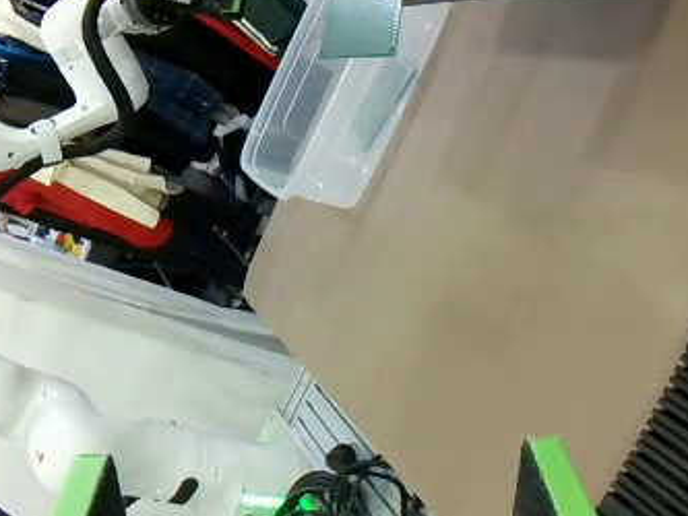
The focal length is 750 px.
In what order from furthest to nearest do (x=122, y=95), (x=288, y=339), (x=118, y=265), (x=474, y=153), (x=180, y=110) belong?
(x=118, y=265) → (x=180, y=110) → (x=288, y=339) → (x=122, y=95) → (x=474, y=153)

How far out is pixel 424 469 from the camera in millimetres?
649

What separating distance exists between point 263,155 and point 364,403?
0.374 metres

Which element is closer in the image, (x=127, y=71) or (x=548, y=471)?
(x=548, y=471)

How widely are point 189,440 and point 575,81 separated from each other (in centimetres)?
68.7

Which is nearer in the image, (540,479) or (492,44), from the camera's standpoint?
(540,479)

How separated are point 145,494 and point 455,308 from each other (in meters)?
0.528

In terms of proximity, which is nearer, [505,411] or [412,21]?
[505,411]

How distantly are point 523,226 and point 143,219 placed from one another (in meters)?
1.596

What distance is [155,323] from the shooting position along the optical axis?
2.063m

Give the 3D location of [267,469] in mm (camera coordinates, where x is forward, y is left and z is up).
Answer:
(1034, 107, -303)

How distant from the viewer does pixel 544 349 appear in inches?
22.81

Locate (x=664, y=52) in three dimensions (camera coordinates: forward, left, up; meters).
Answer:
(0.559, -0.264, 0.167)

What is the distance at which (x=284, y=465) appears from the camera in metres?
1.053

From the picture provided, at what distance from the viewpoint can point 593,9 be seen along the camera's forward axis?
65.1 cm

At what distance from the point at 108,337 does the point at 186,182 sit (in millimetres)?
611

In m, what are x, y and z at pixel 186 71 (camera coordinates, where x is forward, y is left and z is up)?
(1.915, 0.416, 0.499)

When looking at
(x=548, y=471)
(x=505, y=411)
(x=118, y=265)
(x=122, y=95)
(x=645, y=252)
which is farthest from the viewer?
(x=118, y=265)

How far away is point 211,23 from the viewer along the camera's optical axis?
1.889 meters

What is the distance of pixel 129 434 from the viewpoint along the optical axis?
936 millimetres

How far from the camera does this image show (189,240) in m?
2.372

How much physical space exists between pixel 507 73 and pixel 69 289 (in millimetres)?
1636

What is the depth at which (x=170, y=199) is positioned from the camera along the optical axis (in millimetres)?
2281
